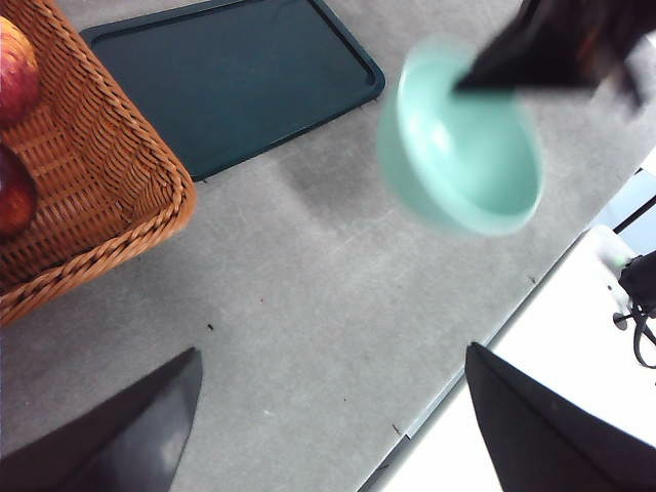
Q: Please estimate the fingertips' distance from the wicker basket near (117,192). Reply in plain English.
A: Something like 27.5 cm.
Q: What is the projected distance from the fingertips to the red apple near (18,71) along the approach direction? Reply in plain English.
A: About 20.6 cm.
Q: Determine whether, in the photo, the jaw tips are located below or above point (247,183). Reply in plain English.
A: The jaw tips appear below point (247,183) in the photo.
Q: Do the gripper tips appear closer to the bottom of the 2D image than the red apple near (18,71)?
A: Yes.
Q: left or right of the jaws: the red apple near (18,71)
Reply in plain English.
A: left
